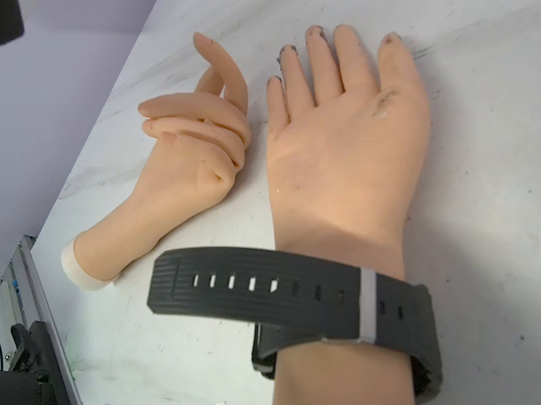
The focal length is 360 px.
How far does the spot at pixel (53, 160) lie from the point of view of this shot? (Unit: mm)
549 millimetres

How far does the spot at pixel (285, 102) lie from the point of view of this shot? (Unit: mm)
225 millimetres

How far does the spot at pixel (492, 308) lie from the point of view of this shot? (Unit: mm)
136 millimetres

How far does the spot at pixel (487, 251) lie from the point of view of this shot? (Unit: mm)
144 millimetres

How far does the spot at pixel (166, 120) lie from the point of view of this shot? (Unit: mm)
232 millimetres

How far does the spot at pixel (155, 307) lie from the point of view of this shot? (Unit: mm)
116 millimetres

